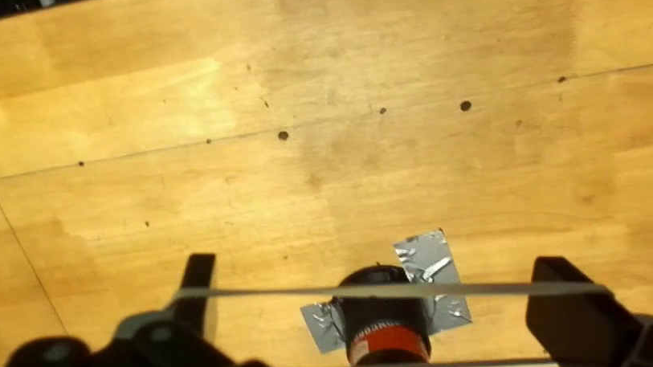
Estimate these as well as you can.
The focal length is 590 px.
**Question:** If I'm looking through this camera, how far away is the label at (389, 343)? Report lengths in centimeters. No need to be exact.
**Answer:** 54 cm

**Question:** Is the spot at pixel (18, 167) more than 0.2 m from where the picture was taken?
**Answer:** Yes

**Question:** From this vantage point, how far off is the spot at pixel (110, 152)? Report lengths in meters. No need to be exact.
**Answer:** 0.55 m

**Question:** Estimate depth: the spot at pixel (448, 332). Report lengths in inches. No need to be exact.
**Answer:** 26 in

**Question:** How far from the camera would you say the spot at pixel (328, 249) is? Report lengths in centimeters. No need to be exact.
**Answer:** 61 cm

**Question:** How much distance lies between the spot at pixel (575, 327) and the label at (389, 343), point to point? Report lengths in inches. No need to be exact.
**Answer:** 16 in

